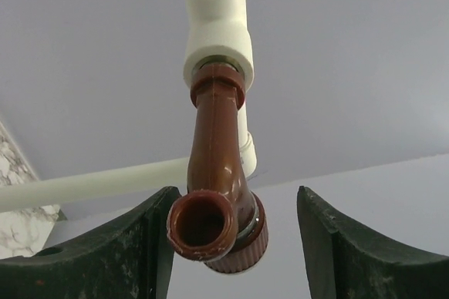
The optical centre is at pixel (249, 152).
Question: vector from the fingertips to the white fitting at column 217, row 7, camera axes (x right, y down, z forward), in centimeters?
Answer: (-1.0, -8.9, -0.5)

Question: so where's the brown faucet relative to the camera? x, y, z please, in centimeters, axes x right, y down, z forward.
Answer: (-0.9, 2.0, 8.6)

